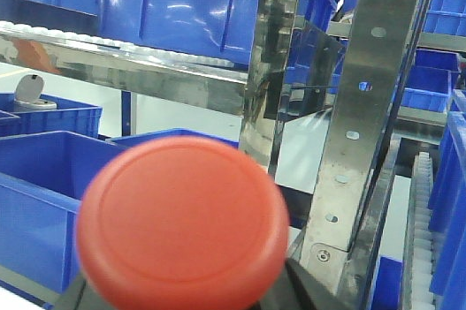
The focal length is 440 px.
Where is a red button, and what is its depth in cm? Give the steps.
Location: (184, 222)
Edge pixels: (77, 231), (287, 231)
Size in the image = 287 - 77 = 210 px
Physical size ≈ 3.7 cm
Depth = focal length × physical size / size in the image = 440 × 3.7 / 210 = 7.8 cm
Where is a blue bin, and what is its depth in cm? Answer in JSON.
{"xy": [11, 191], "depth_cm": 67.1}
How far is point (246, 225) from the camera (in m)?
0.076
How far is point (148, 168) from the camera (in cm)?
8.2
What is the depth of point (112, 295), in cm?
7.0
